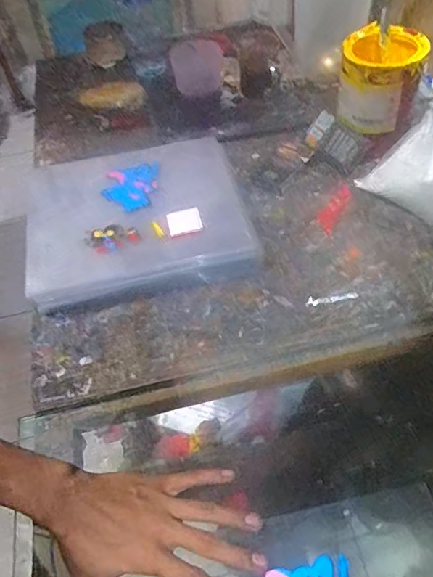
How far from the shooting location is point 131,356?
21.13 inches

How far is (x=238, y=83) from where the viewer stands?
2.763 feet

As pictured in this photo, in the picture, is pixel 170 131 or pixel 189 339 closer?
pixel 189 339

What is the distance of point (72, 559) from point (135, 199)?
426mm

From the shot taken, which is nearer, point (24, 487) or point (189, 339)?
point (24, 487)

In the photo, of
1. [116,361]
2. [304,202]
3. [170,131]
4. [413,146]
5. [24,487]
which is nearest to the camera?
[24,487]

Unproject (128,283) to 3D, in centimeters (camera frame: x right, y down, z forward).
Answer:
(-10.5, -0.5, 57.0)

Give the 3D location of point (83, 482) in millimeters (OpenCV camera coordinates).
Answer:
(-119, 173, 420)

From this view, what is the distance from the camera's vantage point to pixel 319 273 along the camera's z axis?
0.587 m

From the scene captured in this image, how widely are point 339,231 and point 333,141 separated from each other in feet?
0.488

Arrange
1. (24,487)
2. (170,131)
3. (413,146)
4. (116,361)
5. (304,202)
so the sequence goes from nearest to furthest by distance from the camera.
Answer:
(24,487) < (116,361) < (413,146) < (304,202) < (170,131)

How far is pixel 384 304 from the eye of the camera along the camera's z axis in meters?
0.547

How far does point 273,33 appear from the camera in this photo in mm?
813

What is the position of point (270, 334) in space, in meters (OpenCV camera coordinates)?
(0.062, 0.052, 0.537)

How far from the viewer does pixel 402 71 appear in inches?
24.07

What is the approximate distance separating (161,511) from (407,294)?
14.19 inches

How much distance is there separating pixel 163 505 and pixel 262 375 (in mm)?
170

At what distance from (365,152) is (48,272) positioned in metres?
0.452

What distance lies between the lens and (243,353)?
52.4cm

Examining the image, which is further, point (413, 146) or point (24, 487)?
point (413, 146)

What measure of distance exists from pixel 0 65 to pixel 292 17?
1.534 metres

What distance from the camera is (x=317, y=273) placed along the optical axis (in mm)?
588

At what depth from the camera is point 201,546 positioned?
0.391m
